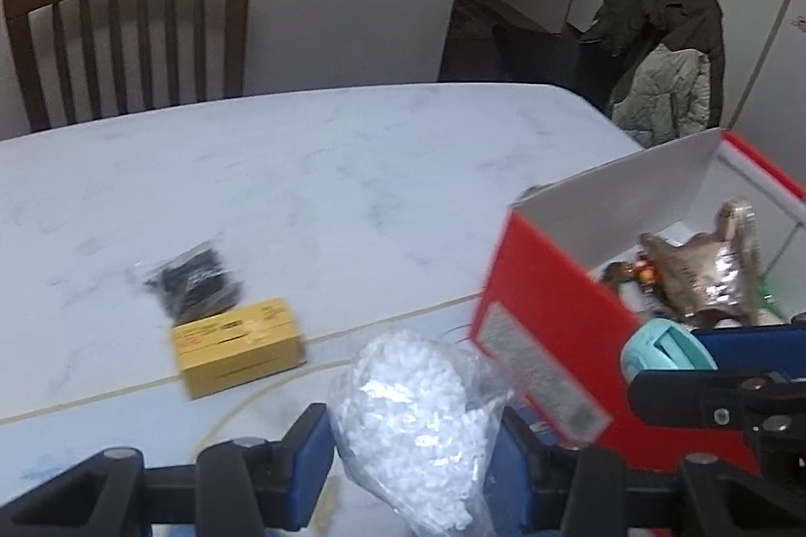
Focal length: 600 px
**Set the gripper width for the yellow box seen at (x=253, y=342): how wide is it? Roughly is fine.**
~4 centimetres

